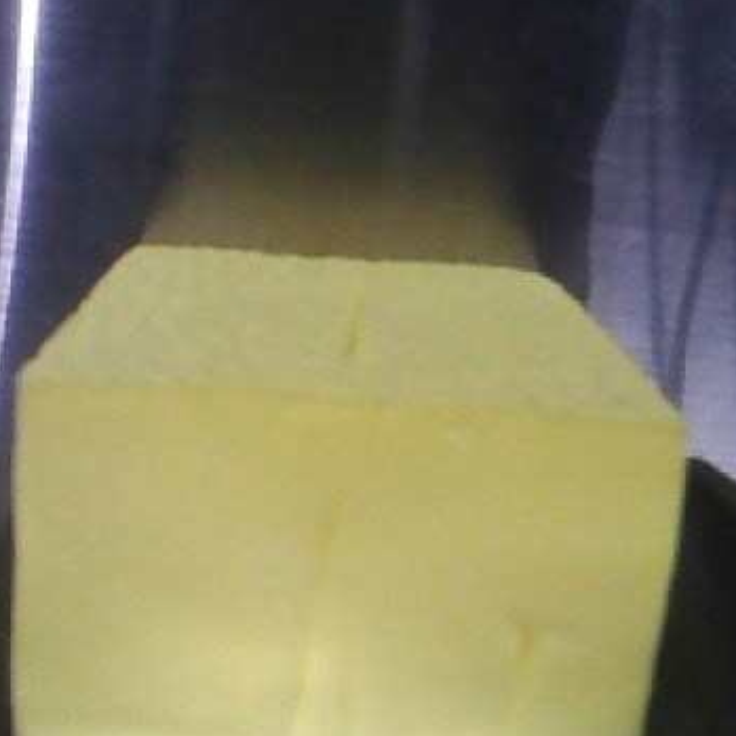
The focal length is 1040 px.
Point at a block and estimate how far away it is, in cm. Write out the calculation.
Position in the image: (340, 498)
Endpoints: (17, 518), (675, 527)
Apparent span = √((675 - 17)² + (527 - 518)²) = 658 px
Physical span ≈ 4.9 cm
Distance from the camera = focal length · physical span / apparent span = 1040 · 4.9 / 658 = 7.7 cm
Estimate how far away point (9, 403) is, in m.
0.14
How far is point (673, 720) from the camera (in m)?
0.08
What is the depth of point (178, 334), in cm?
8.9
